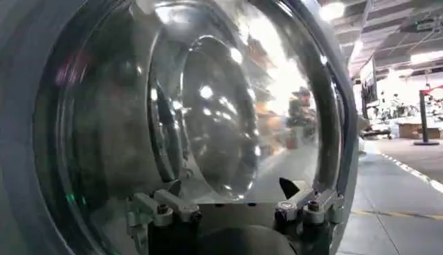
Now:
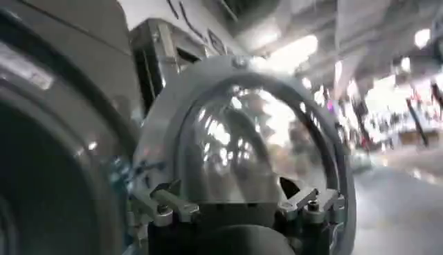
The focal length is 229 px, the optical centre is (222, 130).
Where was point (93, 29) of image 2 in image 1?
out of view
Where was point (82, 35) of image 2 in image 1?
out of view
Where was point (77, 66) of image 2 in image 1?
out of view
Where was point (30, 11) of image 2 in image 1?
out of view
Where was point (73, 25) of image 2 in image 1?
out of view
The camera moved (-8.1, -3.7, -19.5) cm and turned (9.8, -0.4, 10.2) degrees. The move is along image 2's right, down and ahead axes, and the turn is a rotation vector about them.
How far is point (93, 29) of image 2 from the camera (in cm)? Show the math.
Match in image 1: out of view, so can't triangulate
Estimated depth ≈ 41.0 cm
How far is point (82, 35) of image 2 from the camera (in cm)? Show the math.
Match in image 1: out of view, so can't triangulate
Estimated depth ≈ 38.5 cm
